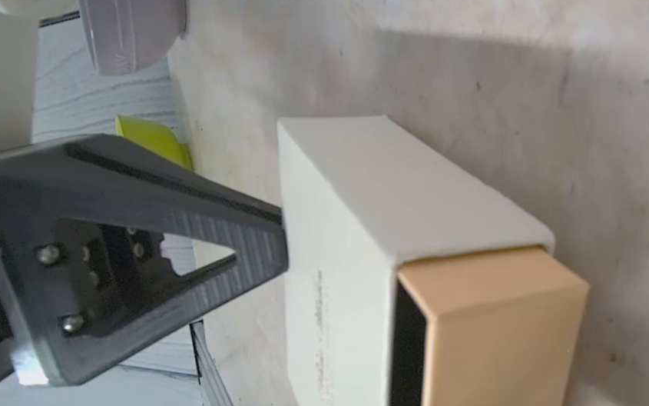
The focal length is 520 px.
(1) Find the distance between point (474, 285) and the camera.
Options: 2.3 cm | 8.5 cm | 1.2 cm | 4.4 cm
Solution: 8.5 cm
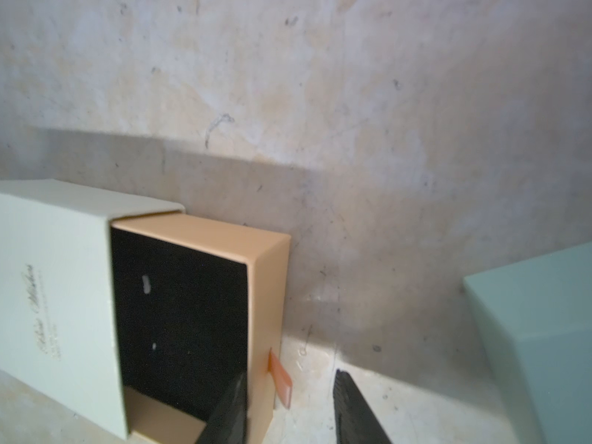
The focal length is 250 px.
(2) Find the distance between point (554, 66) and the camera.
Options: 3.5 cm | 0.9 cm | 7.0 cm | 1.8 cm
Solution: 7.0 cm
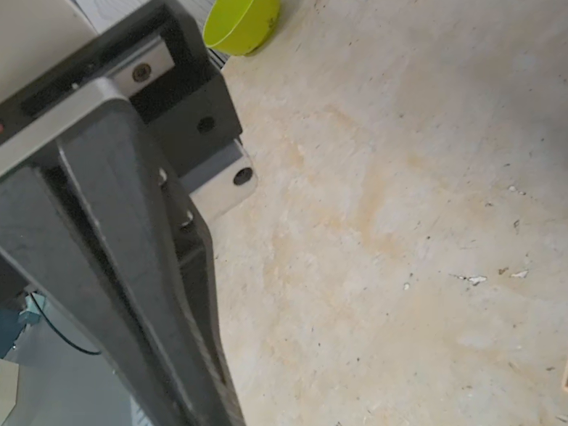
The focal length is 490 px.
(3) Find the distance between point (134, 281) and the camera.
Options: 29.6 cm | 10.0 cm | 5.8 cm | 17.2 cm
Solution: 10.0 cm
